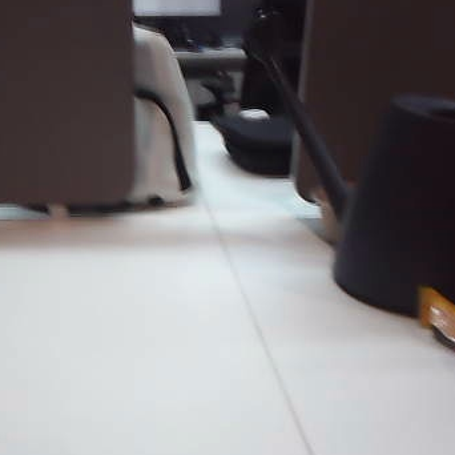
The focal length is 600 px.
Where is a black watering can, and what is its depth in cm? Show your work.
Pixel: (419, 213)
Endpoints: (334, 277), (419, 96)
Apparent size = √((419 - 334)² + (277 - 96)²) = 200 px
Physical size ≈ 17.7 cm
Depth = focal length × physical size / apparent size = 600 × 17.7 / 200 = 53.1 cm
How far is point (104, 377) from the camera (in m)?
0.44
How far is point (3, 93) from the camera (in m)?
0.70
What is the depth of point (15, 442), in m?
0.38
